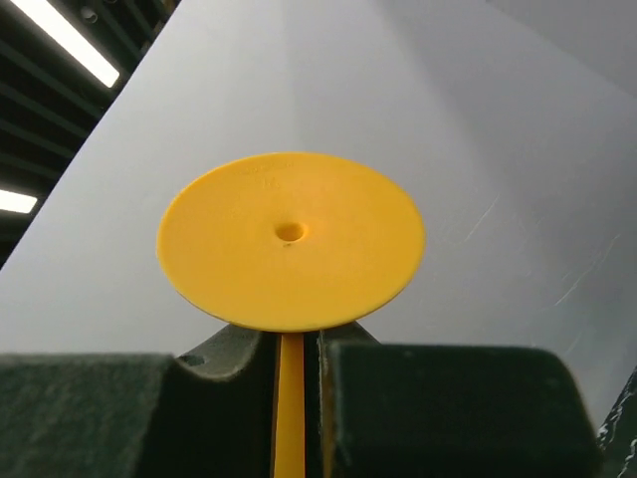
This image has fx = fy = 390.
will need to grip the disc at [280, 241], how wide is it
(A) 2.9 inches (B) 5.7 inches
A
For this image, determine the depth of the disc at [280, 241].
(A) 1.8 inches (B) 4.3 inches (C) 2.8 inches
B
